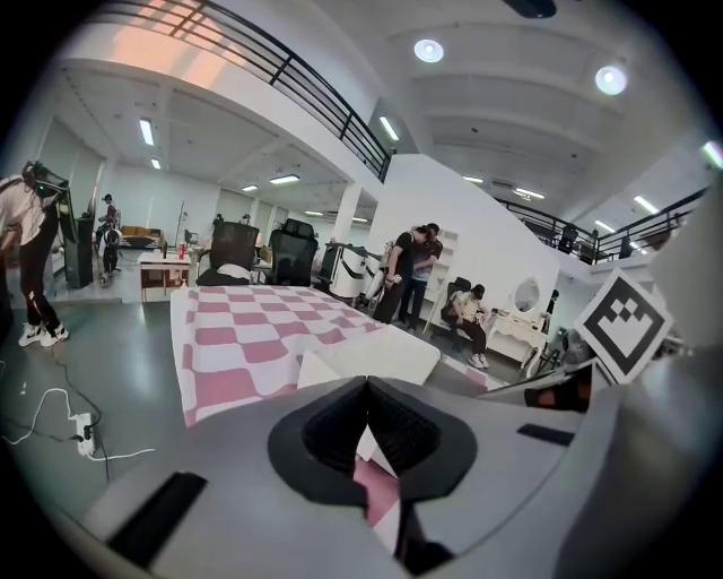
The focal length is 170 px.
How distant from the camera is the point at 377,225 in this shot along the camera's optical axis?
3668 millimetres

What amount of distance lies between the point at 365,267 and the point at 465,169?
648.1cm

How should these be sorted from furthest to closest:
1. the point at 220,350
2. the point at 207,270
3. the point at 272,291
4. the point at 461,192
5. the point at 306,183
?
the point at 306,183 > the point at 461,192 > the point at 207,270 > the point at 272,291 > the point at 220,350

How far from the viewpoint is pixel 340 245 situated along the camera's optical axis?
103.60 inches

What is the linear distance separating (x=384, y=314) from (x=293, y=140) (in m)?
2.708

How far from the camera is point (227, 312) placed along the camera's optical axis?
0.363 m

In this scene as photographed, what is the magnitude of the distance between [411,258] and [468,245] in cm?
174.5

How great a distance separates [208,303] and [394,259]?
1648 millimetres

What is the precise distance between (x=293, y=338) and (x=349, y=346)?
0.539ft

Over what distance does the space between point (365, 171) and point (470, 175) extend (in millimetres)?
5578

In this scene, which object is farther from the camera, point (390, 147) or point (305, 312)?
point (390, 147)

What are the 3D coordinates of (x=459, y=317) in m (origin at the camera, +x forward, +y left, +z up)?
(2.502, -1.508, -0.386)

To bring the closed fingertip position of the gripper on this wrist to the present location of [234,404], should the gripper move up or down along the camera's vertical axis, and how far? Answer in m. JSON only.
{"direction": "down", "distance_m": 0.093}

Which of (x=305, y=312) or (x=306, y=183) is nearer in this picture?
(x=305, y=312)

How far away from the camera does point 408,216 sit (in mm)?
3321

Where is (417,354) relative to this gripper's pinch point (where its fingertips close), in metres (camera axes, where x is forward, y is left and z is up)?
(0.218, -0.100, -0.071)

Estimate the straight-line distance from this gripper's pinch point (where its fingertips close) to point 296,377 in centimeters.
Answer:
21.6

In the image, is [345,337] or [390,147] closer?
[345,337]

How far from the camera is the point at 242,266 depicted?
5.230ft

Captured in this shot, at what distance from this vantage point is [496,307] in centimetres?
263.1

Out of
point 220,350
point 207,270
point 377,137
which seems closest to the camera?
point 220,350

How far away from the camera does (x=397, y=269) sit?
1.869 metres

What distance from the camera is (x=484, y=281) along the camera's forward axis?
2.725m

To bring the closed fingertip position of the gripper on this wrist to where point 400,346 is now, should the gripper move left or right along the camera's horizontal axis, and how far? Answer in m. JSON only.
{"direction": "right", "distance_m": 0.068}

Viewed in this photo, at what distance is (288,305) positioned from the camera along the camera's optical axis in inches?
21.08

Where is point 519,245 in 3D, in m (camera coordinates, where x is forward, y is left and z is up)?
(2.403, -2.785, 0.844)

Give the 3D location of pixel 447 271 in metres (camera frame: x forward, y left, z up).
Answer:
(2.927, -1.527, 0.380)
